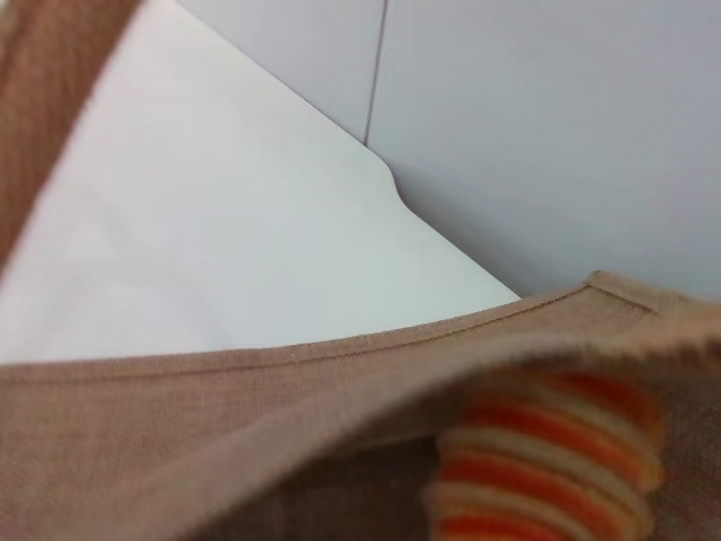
the point at (196, 294) camera depth ... 396 mm
depth of the point at (444, 165) ... 471 mm
farther one between the point at (140, 129) and the point at (568, 184) ... The point at (140, 129)
the point at (296, 326) distance to camera ... 388 mm
the point at (194, 234) z-depth ... 433 mm
depth of the point at (347, 330) ... 390 mm
point-to-point distance the point at (347, 330)–the point at (194, 234) ... 121 mm
